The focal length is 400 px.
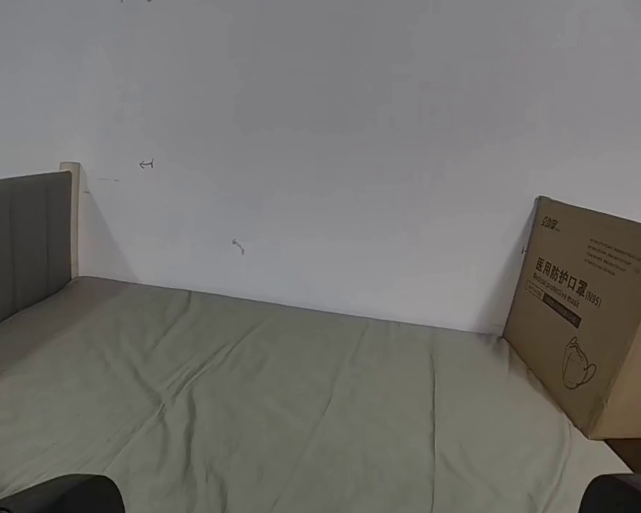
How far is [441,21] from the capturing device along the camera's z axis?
1084 millimetres

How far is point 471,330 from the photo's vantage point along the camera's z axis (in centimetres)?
130.6

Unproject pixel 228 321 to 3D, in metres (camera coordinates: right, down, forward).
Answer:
(-0.252, 0.175, 1.081)

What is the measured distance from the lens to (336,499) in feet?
1.690

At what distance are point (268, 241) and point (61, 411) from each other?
79.2 centimetres

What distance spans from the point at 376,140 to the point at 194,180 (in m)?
0.568

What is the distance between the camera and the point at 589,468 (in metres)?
0.605

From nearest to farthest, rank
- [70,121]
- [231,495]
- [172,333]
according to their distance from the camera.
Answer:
[231,495]
[172,333]
[70,121]

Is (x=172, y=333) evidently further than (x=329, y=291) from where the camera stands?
No

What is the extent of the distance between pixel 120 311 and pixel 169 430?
54.6 centimetres

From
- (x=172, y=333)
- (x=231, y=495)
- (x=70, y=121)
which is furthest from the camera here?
(x=70, y=121)

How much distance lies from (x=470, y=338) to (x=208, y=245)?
2.906 ft

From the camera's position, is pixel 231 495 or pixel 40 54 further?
pixel 40 54

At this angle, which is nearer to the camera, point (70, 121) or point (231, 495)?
point (231, 495)

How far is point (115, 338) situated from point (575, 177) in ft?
4.766

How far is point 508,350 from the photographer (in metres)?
1.158

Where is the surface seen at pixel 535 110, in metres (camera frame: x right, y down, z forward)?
(0.677, -0.485, 1.132)

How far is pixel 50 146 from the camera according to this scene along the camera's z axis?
46.80 inches

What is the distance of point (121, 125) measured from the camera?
46.32 inches

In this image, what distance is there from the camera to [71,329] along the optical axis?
880 millimetres

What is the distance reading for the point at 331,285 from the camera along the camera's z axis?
1.280 metres

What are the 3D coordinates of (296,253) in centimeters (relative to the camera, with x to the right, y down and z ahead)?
(-7.4, -1.1, 125.9)

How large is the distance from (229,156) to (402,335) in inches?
29.55
